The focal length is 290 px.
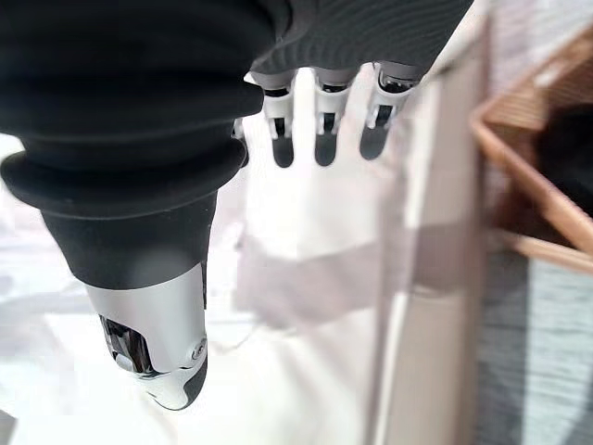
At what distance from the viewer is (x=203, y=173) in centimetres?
6.2

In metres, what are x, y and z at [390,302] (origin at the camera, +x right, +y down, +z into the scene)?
(0.157, 0.096, 0.425)

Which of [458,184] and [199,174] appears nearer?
[199,174]

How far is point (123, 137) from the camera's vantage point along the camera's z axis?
4.7 centimetres

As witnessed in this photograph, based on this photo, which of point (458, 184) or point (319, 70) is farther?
point (458, 184)

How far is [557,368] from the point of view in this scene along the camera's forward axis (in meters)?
0.460

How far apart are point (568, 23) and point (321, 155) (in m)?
0.869

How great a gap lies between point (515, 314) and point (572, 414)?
16.0 cm

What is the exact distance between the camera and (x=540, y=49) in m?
0.654

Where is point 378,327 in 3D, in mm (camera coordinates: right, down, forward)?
(138, 131, 420)

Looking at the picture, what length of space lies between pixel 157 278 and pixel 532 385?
639 millimetres

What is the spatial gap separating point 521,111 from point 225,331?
0.578 m

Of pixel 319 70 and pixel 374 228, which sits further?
pixel 374 228

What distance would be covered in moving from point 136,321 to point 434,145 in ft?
1.748

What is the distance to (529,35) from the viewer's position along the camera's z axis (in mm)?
682

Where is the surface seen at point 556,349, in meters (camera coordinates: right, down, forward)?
(0.442, 0.182, 0.468)

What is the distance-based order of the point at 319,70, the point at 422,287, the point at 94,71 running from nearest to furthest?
the point at 94,71
the point at 319,70
the point at 422,287

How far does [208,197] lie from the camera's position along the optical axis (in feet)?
0.229

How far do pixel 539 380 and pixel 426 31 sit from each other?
611 mm

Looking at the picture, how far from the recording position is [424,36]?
0.283 feet

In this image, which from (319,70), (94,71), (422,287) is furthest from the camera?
(422,287)

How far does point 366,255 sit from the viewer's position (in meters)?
0.449

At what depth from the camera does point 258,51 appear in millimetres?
60
